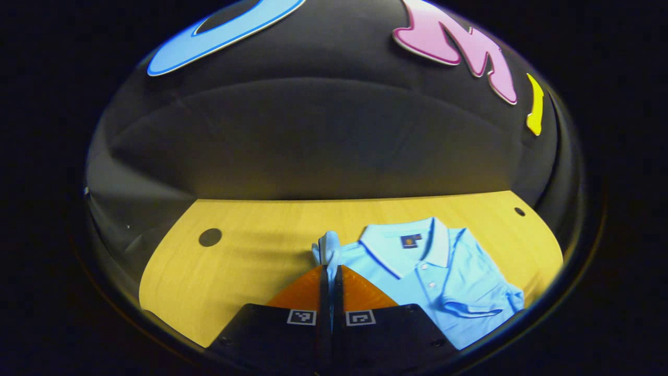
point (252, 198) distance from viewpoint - 12.5in
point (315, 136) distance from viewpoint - 8.5in
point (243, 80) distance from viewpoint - 5.4in
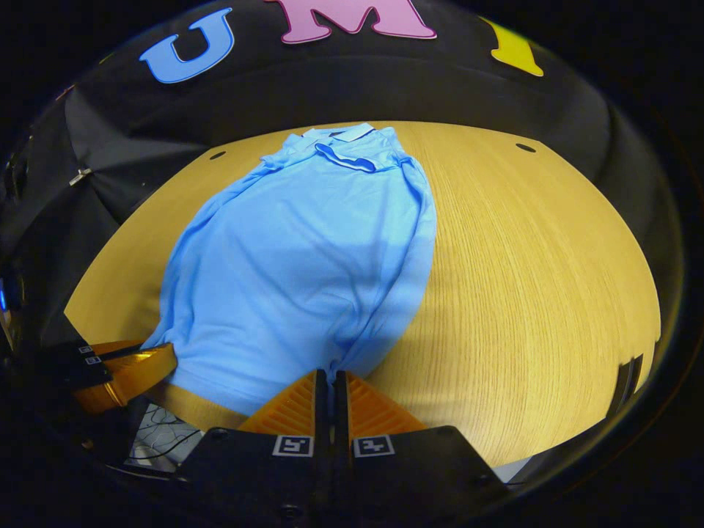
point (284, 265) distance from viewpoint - 8.5in
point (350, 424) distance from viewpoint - 3.1in
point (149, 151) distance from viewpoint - 20.1in
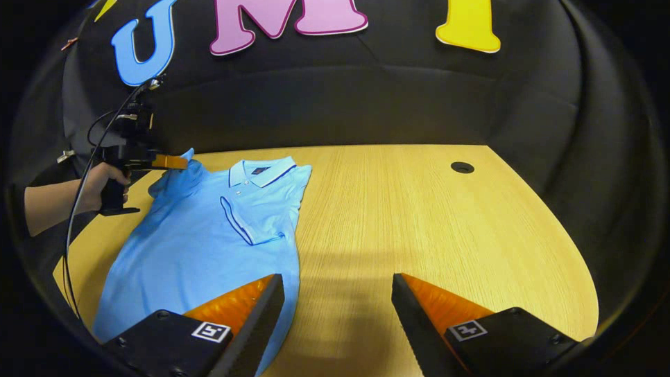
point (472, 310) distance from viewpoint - 3.2in
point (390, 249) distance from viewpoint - 10.5in
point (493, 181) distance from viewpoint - 14.3in
